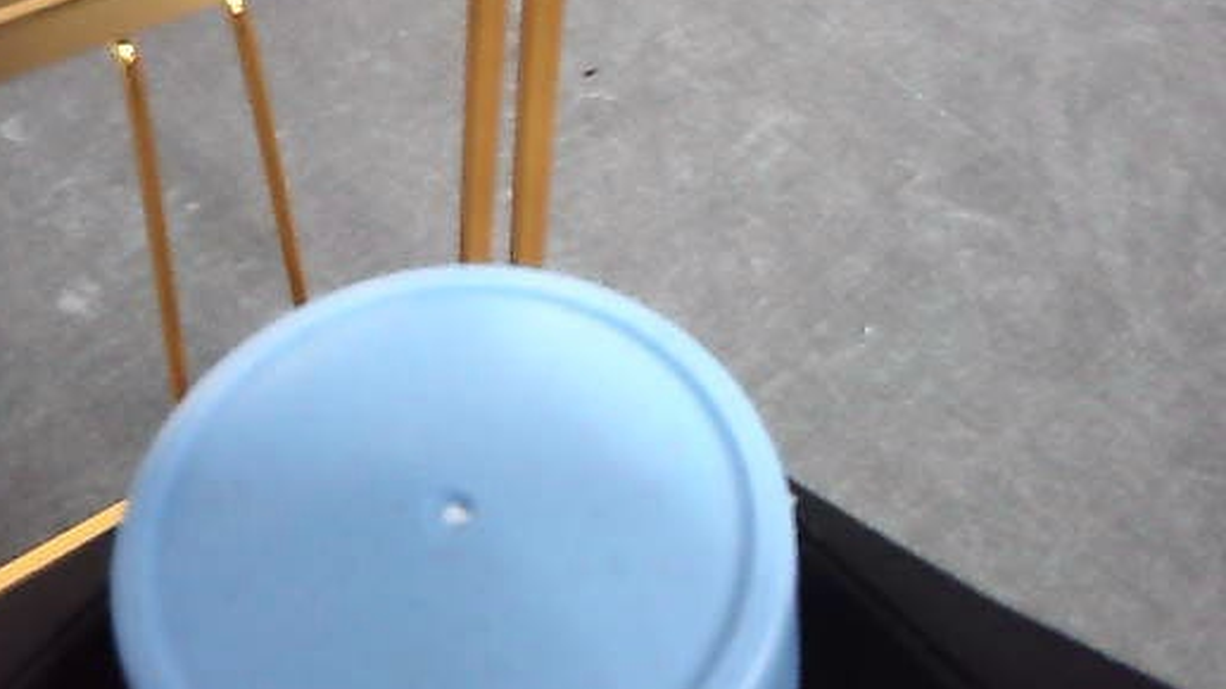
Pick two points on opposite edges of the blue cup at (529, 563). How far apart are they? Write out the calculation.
Actual size ≈ 5.3 cm
Edge pixels: (115, 563), (794, 563)
Size in the image = 794 − 115 = 679 px
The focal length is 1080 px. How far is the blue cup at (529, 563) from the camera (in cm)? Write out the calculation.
Depth = focal length × actual size ÷ size in the image = 1080 × 5.3 ÷ 679 = 8.4 cm
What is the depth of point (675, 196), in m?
0.343
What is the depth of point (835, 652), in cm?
10.7
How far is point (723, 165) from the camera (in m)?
0.354
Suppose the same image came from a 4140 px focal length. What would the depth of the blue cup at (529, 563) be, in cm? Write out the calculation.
Depth = focal length × actual size ÷ size in the image = 4140 × 5.3 ÷ 679 = 32.3 cm
